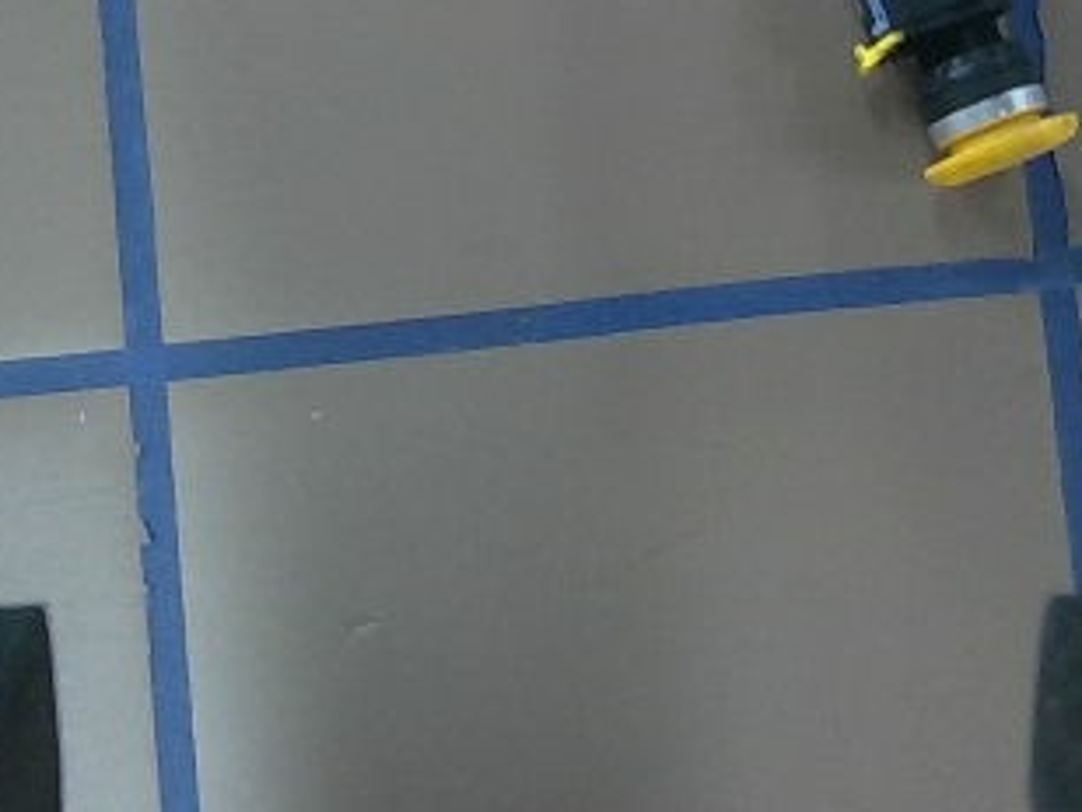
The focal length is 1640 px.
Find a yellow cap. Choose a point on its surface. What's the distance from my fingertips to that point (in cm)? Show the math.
Where the fingertips would meet: pixel (541, 655), depth ≈ 15.9 cm
Yellow cap: pixel (1006, 141), depth ≈ 40.0 cm
Forward = object depth - fingertip depth = 40.0 - 15.9 = 24.1 cm
Right of the fingertips ≈ 13.1 cm
Down from the fingertips ≈ -6.7 cm
Straight-line distance = √(forward² + right² + down²) = √(24.1² + 13.1² + (-6.7)²) = 28.2 cm
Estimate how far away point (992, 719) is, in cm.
42.5
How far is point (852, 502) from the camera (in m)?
0.428
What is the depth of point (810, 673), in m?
0.425
